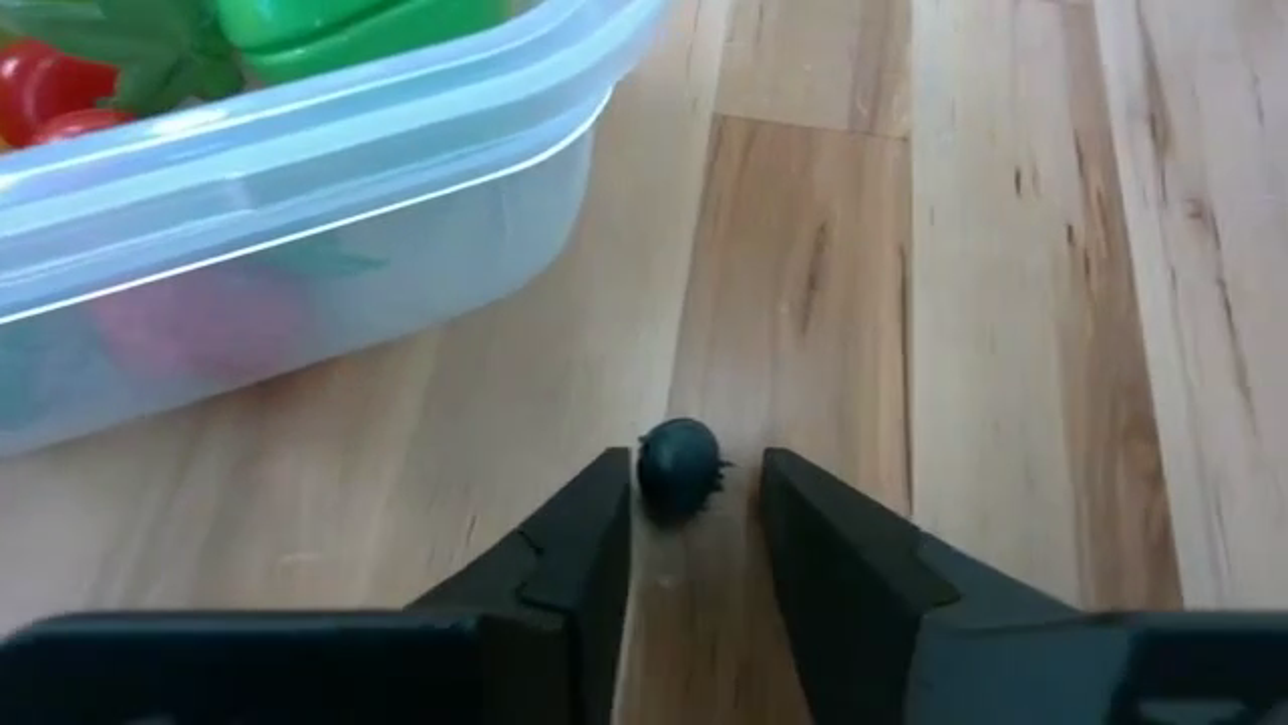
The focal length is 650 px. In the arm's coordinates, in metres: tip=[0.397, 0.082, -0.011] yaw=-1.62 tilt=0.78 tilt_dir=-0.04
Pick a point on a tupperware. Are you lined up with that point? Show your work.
Tupperware: pixel (252, 232)
Going straight down, the gripper lands at: (709, 482)
Gap right in the picture ~ -0.049 m
Gap up in the picture ~ 0.010 m
Picture right, in the arm's axes = (cos(yaw), sin(yaw)) = (cos(-1.62), sin(-1.62)) = (-0.049, -0.999)
Picture up, in the arm's axes = (-sin(yaw), cos(yaw)) = (0.999, -0.049)
Move = gap right * picture right + gap up * picture up = -0.049 * (-0.049, -0.999) + 0.010 * (0.999, -0.049) = (0.012, 0.048) m
New position = tip + move = (0.397, 0.082) + (0.012, 0.048) = (0.409, 0.130) m
Distance to move = sqrt(0.012**2 + 0.048**2) = 0.049 m
Lined up (within 0.02 m)? 0.049 >= 0.02, so no
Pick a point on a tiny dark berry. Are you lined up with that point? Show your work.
Tiny dark berry: pixel (677, 466)
Going straight down, the gripper lands at: (709, 482)
Gap right in the picture ~ -0.005 m
Gap up in the picture ~ 0.001 m
Picture right, in the arm's axes = (cos(yaw), sin(yaw)) = (cos(-1.62), sin(-1.62)) = (-0.049, -0.999)
Picture up, in the arm's axes = (-sin(yaw), cos(yaw)) = (0.999, -0.049)
Move = gap right * picture right + gap up * picture up = -0.005 * (-0.049, -0.999) + 0.001 * (0.999, -0.049) = (0.001, 0.005) m
New position = tip + move = (0.397, 0.082) + (0.001, 0.005) = (0.398, 0.087) m
Distance to move = sqrt(0.001**2 + 0.005**2) = 0.005 m
Lined up (within 0.02 m)? 0.005 < 0.02, so yes
